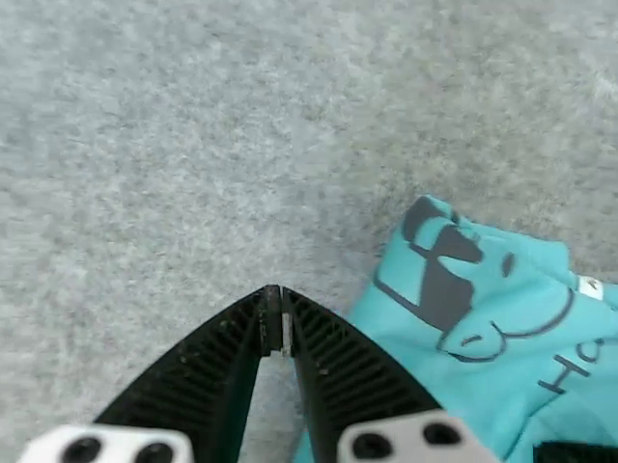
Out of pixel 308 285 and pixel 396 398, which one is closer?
pixel 396 398

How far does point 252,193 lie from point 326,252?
4.1 cm

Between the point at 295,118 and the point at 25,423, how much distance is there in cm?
16.3

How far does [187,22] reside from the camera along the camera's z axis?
6.91 inches

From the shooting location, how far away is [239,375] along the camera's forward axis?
0.321ft

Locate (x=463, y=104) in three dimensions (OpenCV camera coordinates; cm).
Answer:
(7.6, -5.6, 20.2)

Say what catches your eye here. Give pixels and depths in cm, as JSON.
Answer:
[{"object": "tabletop", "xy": [192, 145], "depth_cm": 17.8}]

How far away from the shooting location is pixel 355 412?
0.09m

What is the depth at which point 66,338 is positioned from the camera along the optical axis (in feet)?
0.57

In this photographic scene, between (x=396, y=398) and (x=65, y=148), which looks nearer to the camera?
(x=396, y=398)

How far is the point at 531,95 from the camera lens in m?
0.21

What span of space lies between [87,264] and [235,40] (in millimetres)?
108

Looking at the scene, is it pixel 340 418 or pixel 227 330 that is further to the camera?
pixel 227 330

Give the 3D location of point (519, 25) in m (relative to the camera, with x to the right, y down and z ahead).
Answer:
(0.103, -0.094, 0.205)

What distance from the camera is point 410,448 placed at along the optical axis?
0.07 meters

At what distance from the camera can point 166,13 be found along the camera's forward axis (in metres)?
0.17

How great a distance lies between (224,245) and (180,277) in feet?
0.07

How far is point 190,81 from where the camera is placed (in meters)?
0.18
